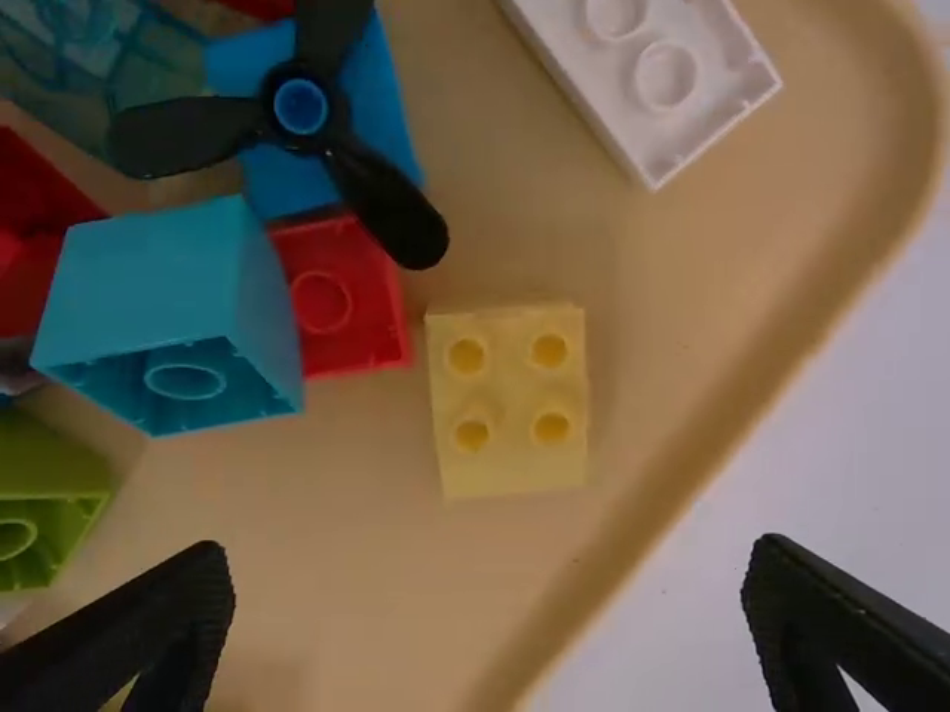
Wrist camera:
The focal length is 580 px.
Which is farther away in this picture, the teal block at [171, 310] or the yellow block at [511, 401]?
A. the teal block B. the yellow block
B.

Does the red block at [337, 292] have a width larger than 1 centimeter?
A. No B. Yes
B.

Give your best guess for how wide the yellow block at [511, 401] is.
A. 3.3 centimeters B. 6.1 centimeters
A.

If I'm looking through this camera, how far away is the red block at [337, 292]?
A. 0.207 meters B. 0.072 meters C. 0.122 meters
C.

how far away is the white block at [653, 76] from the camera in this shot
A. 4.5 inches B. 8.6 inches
A.

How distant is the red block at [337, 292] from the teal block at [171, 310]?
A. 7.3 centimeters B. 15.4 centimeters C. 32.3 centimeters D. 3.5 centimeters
D.

